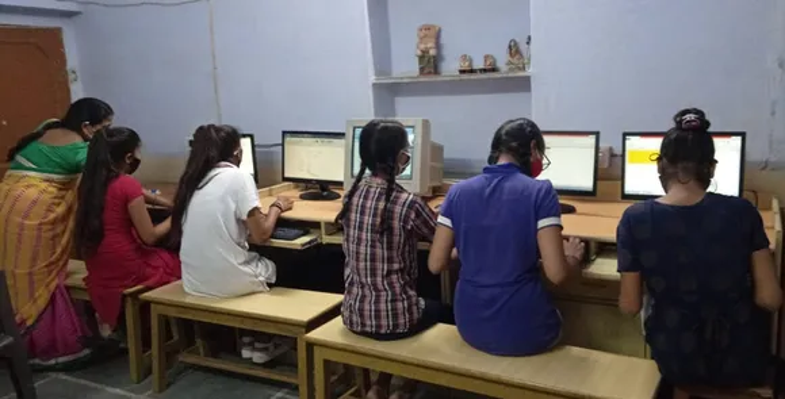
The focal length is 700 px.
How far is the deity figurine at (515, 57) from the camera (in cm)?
349.6
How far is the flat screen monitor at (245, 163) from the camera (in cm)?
391.6
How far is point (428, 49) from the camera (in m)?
3.707
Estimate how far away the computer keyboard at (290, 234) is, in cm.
311.7
